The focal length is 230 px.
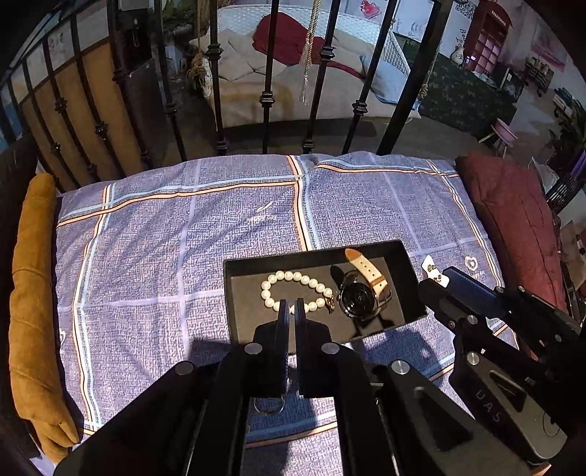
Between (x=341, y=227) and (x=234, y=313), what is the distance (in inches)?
6.70

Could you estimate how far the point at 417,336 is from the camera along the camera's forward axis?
8.87 inches

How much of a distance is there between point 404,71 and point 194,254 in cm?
146.9

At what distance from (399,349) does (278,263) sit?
16.9cm

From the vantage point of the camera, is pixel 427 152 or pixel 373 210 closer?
pixel 373 210

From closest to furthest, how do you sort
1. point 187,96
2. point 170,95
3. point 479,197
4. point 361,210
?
point 361,210 < point 479,197 < point 170,95 < point 187,96

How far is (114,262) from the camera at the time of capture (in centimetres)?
21.9

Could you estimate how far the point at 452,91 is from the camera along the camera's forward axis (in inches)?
53.62

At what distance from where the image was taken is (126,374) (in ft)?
0.527

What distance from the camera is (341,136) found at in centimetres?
124.7

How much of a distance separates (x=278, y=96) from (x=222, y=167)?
2.303 ft

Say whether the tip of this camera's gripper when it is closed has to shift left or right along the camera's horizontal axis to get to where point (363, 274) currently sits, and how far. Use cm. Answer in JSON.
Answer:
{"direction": "right", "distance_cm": 6.5}

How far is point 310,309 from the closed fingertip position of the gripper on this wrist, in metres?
0.103

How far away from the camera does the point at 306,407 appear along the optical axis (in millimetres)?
179

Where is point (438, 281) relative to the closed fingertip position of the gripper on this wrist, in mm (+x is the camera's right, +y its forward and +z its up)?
(101, 1, 10)

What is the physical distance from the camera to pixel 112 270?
0.702 feet

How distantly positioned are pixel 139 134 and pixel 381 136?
1418 millimetres

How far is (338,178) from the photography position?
328 millimetres

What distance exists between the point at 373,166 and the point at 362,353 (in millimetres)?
294

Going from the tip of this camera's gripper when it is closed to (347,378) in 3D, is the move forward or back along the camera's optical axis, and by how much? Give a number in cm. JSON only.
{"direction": "back", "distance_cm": 6.9}

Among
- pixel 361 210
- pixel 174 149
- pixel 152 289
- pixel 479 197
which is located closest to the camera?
pixel 152 289

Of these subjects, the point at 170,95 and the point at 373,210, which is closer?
the point at 373,210

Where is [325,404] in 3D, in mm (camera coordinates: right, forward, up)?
(32, 182, -157)

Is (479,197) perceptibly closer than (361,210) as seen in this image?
No

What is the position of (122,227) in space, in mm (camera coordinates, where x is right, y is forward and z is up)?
(-231, 241, 26)

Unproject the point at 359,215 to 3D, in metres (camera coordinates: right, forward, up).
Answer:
(0.092, 0.299, 0.043)

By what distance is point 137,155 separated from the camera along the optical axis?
48.8cm
